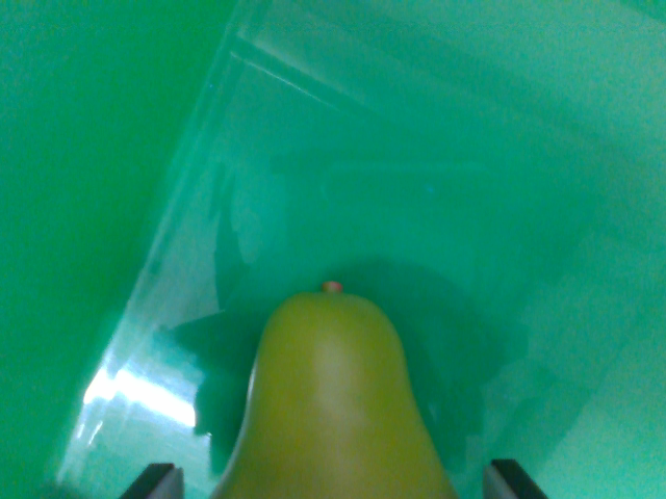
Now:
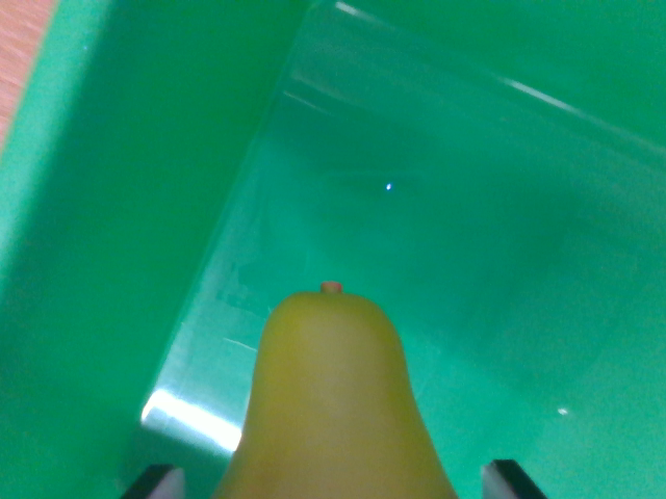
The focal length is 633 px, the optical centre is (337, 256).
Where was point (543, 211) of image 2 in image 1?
out of view
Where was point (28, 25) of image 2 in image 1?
out of view
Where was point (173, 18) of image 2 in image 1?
out of view
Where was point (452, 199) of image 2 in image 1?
[592, 104]
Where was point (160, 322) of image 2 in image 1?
[75, 315]
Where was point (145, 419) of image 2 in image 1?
[59, 478]
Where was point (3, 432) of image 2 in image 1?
out of view
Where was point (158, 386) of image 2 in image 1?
[81, 423]
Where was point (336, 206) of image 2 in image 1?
[388, 116]
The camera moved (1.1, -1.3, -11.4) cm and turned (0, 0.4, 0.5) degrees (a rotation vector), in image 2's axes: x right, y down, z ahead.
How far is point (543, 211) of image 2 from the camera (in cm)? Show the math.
Same point in image 1: out of view, so can't triangulate
Depth by eye: about 26.9 cm
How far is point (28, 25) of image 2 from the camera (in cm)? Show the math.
Same point in image 1: out of view, so can't triangulate
Depth by eye: about 26.6 cm
